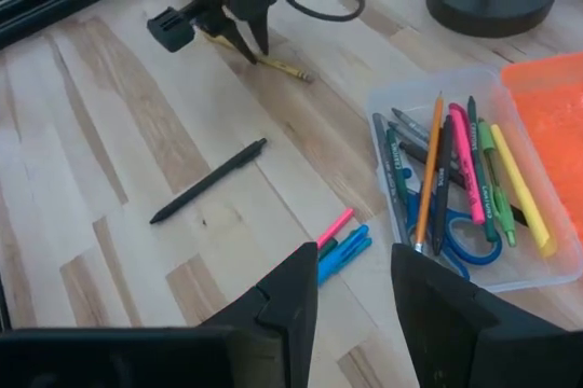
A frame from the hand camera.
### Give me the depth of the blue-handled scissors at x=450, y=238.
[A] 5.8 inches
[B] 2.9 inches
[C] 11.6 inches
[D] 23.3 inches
[C] 11.6 inches

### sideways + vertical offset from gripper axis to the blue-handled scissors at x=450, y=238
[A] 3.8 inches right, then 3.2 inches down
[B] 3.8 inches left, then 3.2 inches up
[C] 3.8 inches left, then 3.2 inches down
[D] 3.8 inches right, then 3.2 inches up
[A] 3.8 inches right, then 3.2 inches down

